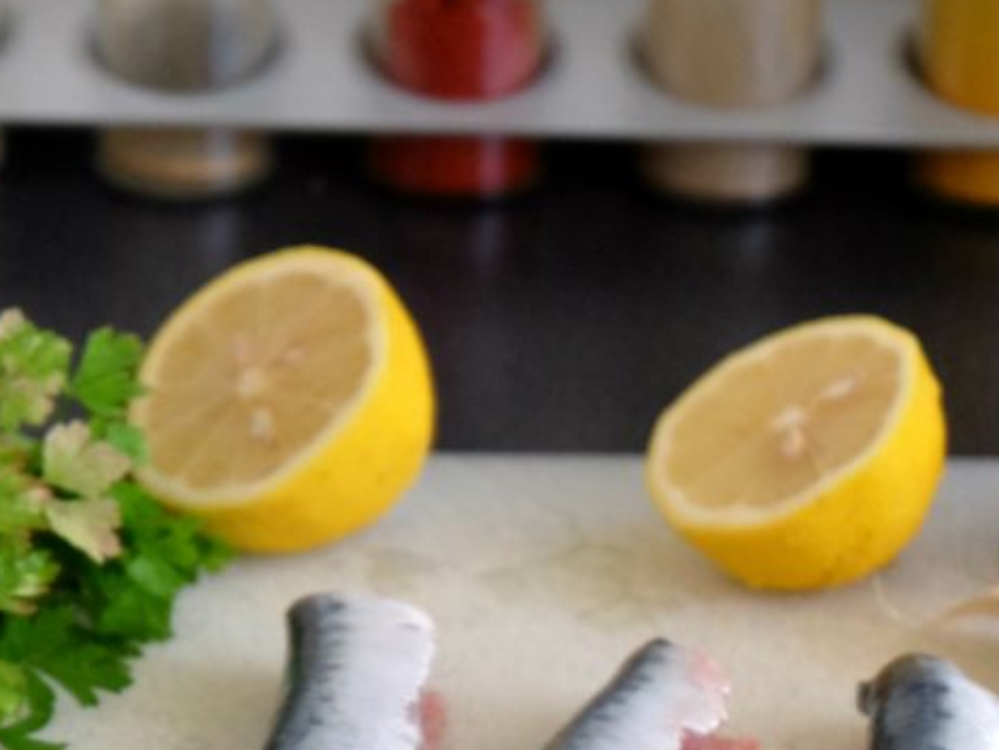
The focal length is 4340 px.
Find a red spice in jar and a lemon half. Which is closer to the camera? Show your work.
Red spice in jar: pixel (460, 64), depth ~ 96.1 cm
Lemon half: pixel (285, 400), depth ~ 80.7 cm
Comparison: 80.7 < 96.1
Closer: lemon half
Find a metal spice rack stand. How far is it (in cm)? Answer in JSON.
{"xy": [583, 88], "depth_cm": 96.8}
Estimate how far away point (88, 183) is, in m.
0.995
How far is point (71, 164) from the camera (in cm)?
100.3
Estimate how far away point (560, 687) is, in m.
0.782
